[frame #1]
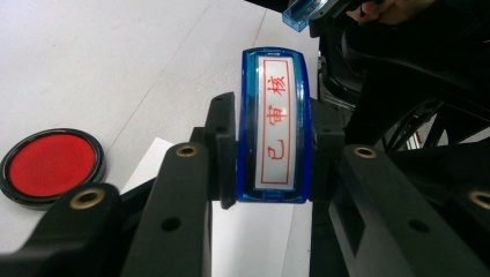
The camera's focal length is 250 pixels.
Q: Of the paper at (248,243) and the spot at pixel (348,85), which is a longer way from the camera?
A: spot at pixel (348,85)
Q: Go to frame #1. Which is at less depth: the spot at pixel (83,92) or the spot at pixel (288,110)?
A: spot at pixel (288,110)
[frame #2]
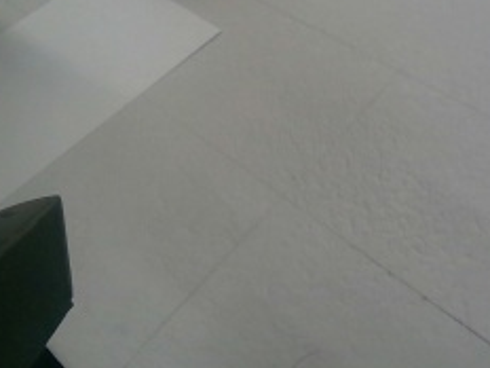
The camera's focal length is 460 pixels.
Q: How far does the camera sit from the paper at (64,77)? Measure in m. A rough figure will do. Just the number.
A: 0.25
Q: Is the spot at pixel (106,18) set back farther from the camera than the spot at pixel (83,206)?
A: Yes
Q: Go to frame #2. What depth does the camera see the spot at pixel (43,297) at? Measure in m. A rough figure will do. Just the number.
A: 0.07
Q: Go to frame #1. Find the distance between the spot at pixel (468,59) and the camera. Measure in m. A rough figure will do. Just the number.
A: 0.29
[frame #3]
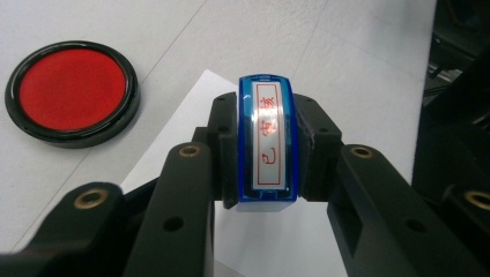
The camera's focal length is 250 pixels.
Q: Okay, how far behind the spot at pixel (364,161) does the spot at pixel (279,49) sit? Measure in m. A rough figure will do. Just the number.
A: 0.13
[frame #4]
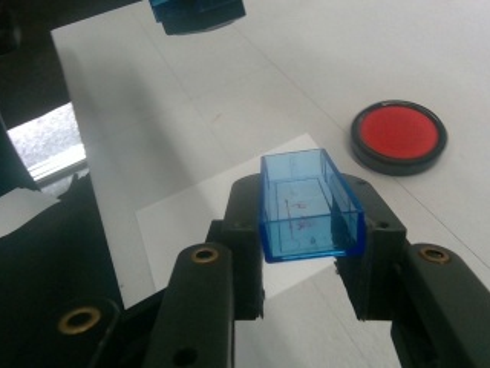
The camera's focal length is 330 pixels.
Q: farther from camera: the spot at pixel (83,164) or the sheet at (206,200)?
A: spot at pixel (83,164)
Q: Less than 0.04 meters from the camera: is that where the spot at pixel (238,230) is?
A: No
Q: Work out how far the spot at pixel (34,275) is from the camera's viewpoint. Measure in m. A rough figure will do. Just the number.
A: 0.24
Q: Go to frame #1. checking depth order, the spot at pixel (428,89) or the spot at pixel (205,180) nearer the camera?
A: spot at pixel (205,180)
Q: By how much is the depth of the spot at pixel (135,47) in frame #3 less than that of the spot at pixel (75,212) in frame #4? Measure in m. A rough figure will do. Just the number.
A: 0.11
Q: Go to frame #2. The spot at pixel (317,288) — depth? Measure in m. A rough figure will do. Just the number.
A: 0.18
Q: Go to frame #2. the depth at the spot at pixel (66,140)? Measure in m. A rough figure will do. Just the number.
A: 0.23
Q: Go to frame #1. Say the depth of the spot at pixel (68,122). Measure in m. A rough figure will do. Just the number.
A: 0.23
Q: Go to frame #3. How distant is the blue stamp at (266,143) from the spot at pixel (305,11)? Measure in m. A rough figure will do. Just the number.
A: 0.19
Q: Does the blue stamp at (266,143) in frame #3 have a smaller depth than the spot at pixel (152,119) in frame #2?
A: Yes
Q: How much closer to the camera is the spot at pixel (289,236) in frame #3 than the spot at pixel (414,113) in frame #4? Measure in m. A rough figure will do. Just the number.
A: 0.10
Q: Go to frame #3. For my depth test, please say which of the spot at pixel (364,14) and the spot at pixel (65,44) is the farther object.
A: spot at pixel (364,14)
